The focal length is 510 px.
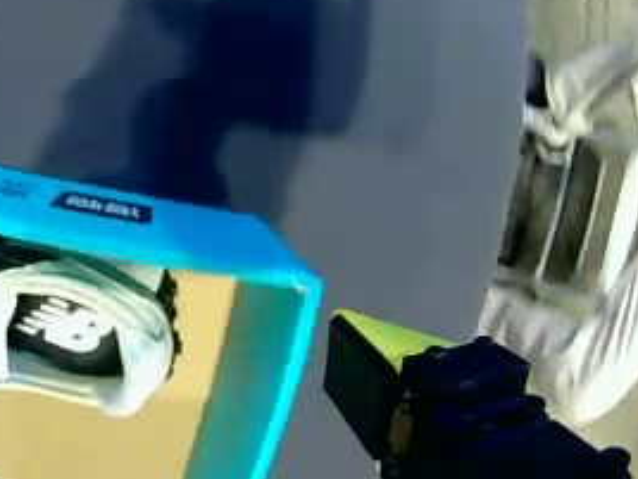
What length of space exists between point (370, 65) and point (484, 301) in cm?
24.6

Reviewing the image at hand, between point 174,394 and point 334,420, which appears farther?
point 334,420

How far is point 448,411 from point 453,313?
0.393 meters

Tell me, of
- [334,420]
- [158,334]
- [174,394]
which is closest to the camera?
[158,334]

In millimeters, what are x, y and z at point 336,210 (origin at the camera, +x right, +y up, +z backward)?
(14, 21, -391)

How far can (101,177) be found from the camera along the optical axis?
1.077 feet

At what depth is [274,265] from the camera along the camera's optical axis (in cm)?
24.6

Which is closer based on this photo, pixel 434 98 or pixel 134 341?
pixel 134 341

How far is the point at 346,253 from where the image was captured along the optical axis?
0.403 m

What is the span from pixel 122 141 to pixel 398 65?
0.729 ft

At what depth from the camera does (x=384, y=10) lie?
370 millimetres

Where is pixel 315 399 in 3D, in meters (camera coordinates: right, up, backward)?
(0.004, -0.138, -0.425)

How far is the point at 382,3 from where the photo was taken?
1.207 feet

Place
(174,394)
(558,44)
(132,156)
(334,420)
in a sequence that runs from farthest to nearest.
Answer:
1. (558,44)
2. (334,420)
3. (174,394)
4. (132,156)

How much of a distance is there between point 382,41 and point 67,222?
0.900 ft

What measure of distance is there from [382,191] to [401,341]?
0.305 metres

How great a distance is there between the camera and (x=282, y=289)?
28.1 centimetres

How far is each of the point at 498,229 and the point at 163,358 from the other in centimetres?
32.2

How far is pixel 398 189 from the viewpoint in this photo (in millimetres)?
406

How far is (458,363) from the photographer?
3.53 inches

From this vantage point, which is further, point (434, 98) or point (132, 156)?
point (434, 98)

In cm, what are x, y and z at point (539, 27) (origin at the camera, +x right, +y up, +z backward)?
(72.4, 57.8, -135.9)

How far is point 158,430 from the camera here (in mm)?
385
